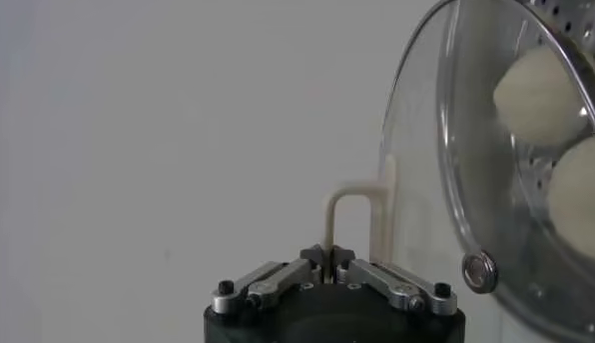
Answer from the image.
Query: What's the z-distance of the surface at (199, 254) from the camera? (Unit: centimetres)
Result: 59.1
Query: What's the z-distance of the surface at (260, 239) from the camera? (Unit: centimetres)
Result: 57.8
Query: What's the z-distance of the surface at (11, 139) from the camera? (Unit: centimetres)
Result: 58.8
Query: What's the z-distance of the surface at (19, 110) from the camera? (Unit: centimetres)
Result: 58.1
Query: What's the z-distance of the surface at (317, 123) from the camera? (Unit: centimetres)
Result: 55.1
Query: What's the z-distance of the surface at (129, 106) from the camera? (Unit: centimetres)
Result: 56.9
